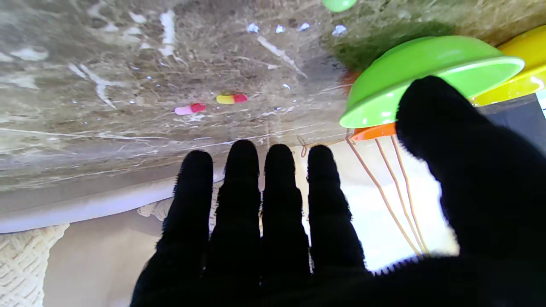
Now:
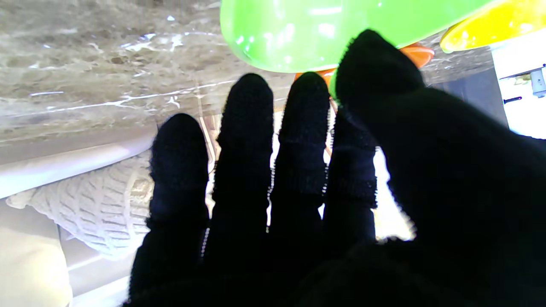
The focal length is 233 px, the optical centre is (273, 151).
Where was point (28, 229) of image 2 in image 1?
[152, 231]
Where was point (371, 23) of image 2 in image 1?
hidden
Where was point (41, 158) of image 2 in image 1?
[161, 180]
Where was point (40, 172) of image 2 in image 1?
[161, 190]
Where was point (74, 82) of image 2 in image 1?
[221, 132]
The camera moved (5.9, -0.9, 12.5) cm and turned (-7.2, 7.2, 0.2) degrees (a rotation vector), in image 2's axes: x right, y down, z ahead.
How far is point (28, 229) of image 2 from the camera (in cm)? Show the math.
Same point in image 1: (152, 231)
Lens distortion: too large to triangulate
Estimated depth ≈ 35.7 cm
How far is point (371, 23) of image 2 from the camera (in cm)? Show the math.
Same point in image 1: hidden, so can't triangulate
Estimated depth ≈ 15.5 cm
